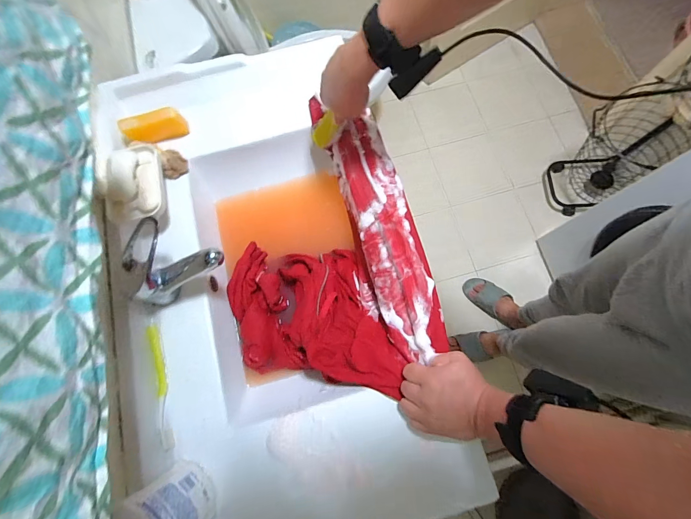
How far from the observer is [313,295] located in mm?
556

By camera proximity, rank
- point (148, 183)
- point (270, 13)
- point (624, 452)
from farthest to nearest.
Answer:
point (270, 13), point (148, 183), point (624, 452)

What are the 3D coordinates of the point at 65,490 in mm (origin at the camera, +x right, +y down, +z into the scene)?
(-157, 129, 189)

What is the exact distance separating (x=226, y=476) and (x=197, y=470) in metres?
0.04

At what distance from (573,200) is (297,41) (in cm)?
130.1

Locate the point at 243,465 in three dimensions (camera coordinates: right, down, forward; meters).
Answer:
(-0.147, 0.300, 0.484)

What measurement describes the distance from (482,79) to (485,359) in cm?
123.3

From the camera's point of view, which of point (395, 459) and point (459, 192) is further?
point (459, 192)

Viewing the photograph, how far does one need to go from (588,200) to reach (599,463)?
1435 millimetres

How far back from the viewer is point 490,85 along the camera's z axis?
147.3 cm

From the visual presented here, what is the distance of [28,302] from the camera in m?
0.20

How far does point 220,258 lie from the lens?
18.74 inches

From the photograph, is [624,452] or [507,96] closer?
[624,452]

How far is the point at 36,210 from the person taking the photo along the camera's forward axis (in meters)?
0.22

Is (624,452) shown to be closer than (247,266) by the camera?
Yes

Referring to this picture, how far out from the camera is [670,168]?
785 mm

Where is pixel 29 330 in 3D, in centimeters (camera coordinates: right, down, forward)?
(-18.6, 4.2, 19.7)

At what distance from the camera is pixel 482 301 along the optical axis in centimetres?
125.7

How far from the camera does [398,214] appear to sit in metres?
0.53

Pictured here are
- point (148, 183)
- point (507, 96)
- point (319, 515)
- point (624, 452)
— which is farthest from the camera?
point (507, 96)

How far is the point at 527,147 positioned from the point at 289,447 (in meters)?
1.58

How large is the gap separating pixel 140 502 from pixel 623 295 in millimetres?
753

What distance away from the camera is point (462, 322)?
129.0 centimetres
